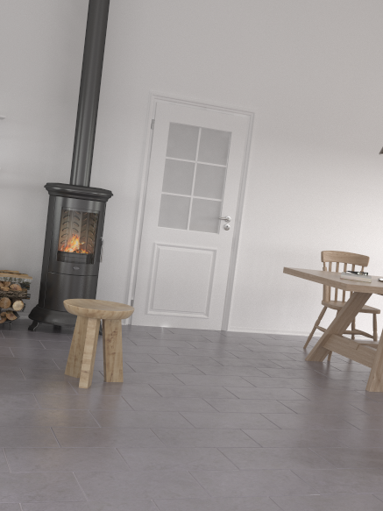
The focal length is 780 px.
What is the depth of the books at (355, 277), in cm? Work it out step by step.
Edge pixels: (339, 273), (371, 278)
Real span: about 24.5 cm
Span in pixels = sqrt((371 - 339)^2 + (278 - 273)^2) = 32 px
Distance from the camera = focal length * real span / span in pixels = 780 * 24.5 / 32 = 597.2 cm
